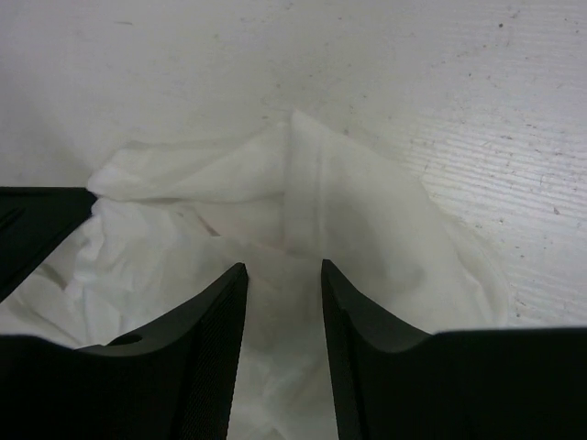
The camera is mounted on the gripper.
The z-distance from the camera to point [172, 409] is 2.5 in.
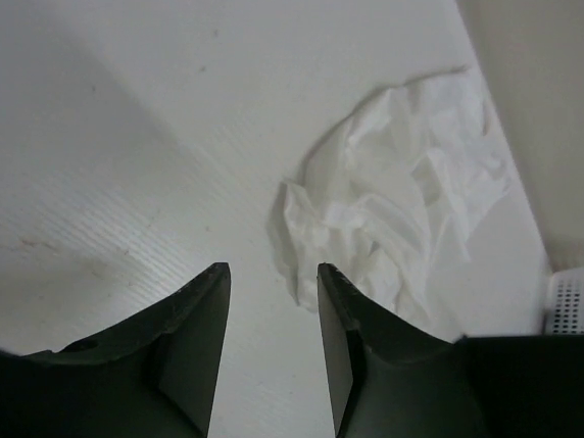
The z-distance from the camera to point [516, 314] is 23.8 in.
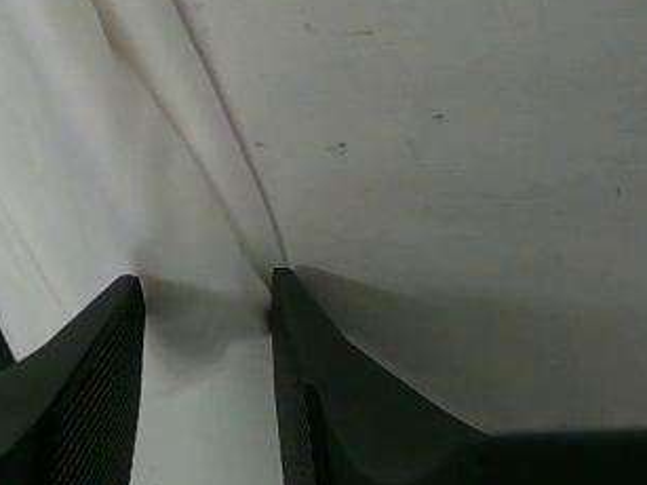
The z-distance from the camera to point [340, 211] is 5.5 in.
